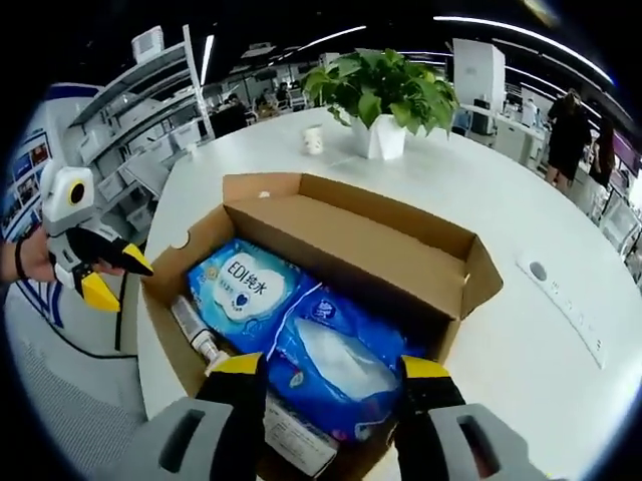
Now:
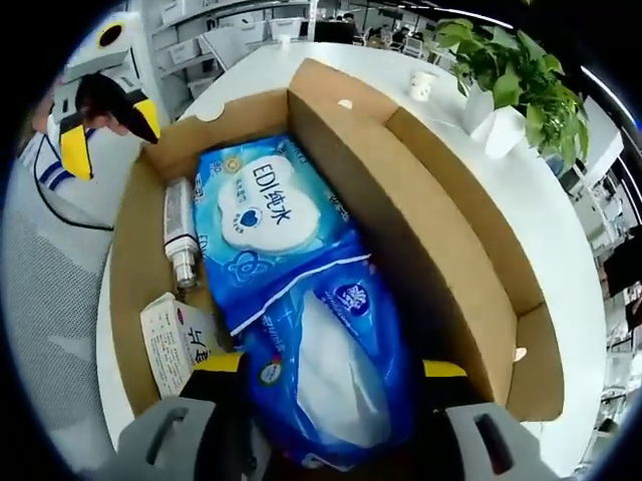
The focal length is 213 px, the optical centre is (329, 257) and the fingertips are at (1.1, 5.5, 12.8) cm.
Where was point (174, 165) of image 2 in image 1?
[169, 289]
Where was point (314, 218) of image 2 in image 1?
[281, 281]
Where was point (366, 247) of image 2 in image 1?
[317, 279]
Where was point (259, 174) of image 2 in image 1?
[233, 271]
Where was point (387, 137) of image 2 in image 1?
[303, 202]
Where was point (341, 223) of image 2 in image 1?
[297, 275]
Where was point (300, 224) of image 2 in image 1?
[274, 288]
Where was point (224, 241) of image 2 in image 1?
[231, 321]
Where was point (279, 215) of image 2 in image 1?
[259, 289]
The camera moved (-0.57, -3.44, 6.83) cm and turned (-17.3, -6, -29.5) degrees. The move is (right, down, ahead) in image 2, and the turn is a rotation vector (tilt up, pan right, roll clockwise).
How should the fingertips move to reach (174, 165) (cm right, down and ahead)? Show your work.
Same point in image 1: (169, 289)
Lens distortion: large, but it has little effect on this depth
With the camera's turn undone = (169, 289) rotated by (17.3, 6, 29.5) degrees = (214, 150)
Shift in x = 214 - 174 = 40 px
Pixels from centre = 214 - 329 = -115 px
Depth = (focal length · move right - pixels from centre · move ahead) / shift = (213 · (-0.57) - (-115) · 6.83) / 40 = (-121.41 - (-785.45)) / 40 = 664.04 / 40 = 16.6 cm
Right of the camera ≈ -16.6 cm
Down from the camera ≈ -9.9 cm
From the fingertips = (right, down, depth) - fingertips = (-16.6, -9.9, 16.6) - (1.1, 5.5, 12.8) = (-17.7, -15.4, 3.8) cm
Would closing now pinch that exact spot? no
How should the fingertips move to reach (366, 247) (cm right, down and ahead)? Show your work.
Same point in image 1: (317, 279)
Lens distortion: small
With the camera's turn undone = (317, 279) rotated by (17.3, 6, 29.5) degrees = (346, 214)
Shift in y = 214 - 247 = -33 px
Pixels from centre = 214 - 257 = -43 px
Depth = (focal length · move down - pixels from centre · move ahead) / shift = (213 · (-3.44) - (-43) · 6.83) / (-33) = (-732.72 - (-293.69)) / (-33) = -439.03 / (-33) = 13.3 cm
Right of the camera = (x - centre x) · depth / focal length = (366 - 329) · 13.3 / 213 = 2.3 cm
Down from the camera = (y - centre y) · depth / focal length = (247 - 257) · 13.3 / 213 = -0.6 cm
From the fingertips = (right, down, depth) - fingertips = (2.3, -0.6, 13.3) - (1.1, 5.5, 12.8) = (1.2, -6.1, 0.5) cm
Would closing now pinch that exact spot? no
